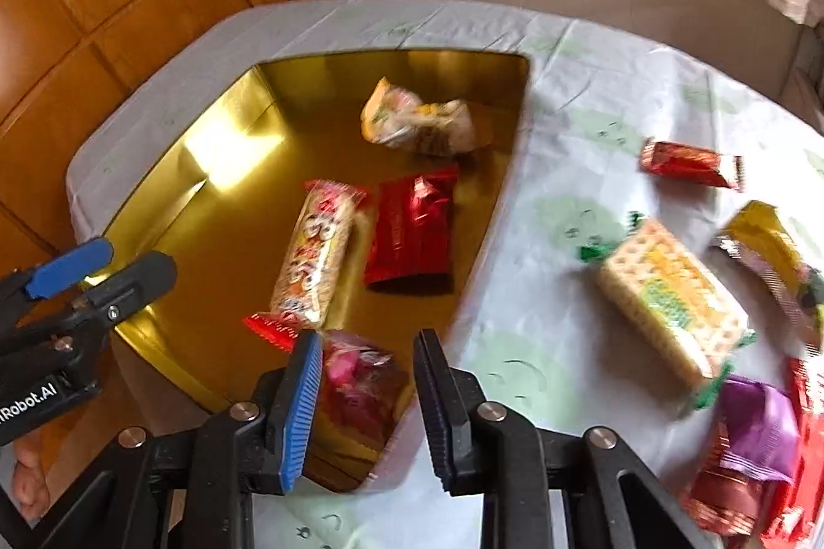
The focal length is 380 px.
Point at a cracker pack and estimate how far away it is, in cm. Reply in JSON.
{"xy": [670, 301], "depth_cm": 13.7}
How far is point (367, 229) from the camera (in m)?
0.24
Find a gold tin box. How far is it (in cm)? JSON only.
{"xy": [172, 203], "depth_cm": 31.3}
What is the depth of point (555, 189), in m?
0.22
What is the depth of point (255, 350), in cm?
21.6
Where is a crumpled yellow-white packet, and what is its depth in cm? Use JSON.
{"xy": [424, 120], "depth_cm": 23.5}
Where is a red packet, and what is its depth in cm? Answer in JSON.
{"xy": [415, 228], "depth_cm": 21.0}
